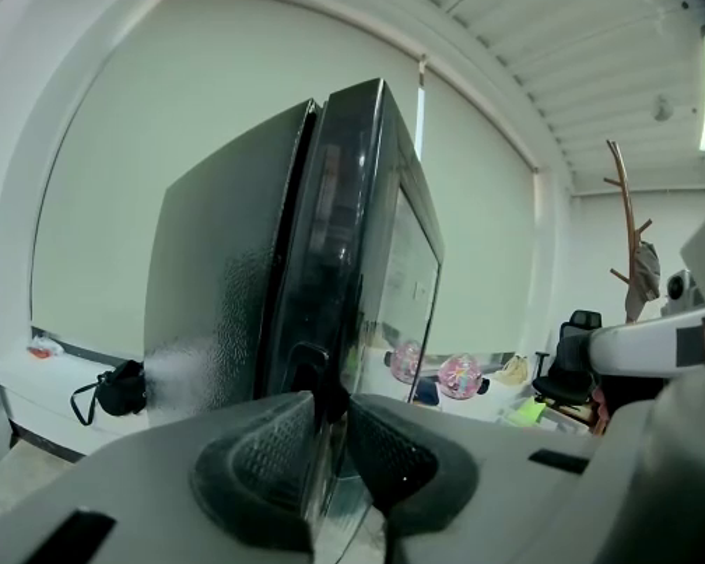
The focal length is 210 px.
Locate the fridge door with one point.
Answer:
(397,284)

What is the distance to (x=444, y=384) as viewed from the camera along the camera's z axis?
3.807ft

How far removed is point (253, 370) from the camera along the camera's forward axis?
11.1 centimetres

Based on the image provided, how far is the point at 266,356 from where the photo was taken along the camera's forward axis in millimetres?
110

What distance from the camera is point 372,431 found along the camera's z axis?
7.8cm

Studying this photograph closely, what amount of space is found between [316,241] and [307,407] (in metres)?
0.082

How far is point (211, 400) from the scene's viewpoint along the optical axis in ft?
0.420

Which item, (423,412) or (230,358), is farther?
(230,358)

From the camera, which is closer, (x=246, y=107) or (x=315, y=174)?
(x=315, y=174)

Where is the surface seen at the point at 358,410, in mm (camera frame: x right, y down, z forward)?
(4, 59, 88)

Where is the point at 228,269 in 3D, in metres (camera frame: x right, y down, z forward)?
(-0.083, -0.009, 0.128)

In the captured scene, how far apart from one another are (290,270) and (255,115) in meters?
0.983

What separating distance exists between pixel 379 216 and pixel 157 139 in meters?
1.026

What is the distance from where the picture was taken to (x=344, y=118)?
10.6 centimetres

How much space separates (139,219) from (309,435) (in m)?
0.948

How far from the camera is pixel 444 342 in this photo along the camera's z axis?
4.207 ft

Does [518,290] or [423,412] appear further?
[518,290]

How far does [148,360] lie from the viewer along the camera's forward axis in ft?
0.743
